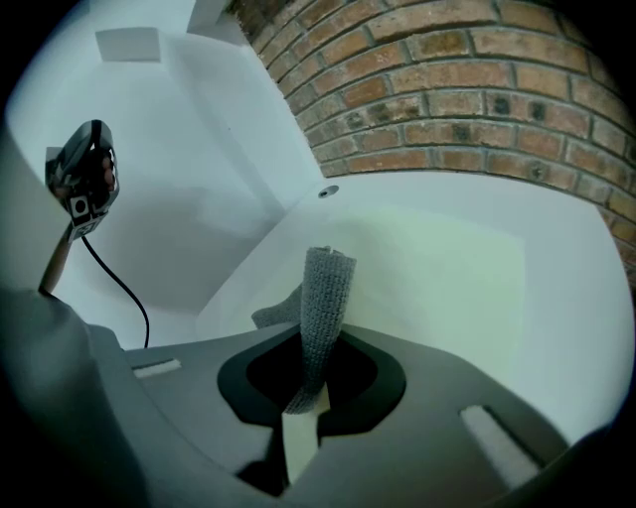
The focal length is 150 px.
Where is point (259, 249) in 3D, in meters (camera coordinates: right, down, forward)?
(-0.161, 0.000, 0.382)

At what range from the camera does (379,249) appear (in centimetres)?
22.5

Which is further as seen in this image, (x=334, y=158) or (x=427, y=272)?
(x=334, y=158)

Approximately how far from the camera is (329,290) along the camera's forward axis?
0.068 m

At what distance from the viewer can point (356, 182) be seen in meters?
0.402

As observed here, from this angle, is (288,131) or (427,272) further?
(288,131)

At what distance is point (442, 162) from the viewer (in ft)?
0.837

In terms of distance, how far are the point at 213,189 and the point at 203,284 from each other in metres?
0.256

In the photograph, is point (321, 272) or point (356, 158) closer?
point (321, 272)

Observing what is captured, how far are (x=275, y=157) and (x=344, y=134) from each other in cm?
20.7

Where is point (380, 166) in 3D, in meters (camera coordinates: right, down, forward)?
(0.165, -0.231, 0.365)

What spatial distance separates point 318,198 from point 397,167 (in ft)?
0.777

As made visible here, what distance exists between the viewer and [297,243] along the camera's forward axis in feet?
1.067

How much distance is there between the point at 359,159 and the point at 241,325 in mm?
498

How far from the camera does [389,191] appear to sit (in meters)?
0.310

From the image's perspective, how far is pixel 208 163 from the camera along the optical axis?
0.936ft

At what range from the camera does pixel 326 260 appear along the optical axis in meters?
0.067

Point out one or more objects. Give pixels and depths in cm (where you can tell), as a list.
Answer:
- grey knitted cloth [323, 303]: 6.9 cm
- brick wall [467, 90]
- pale flat board [437, 269]: 16.3 cm
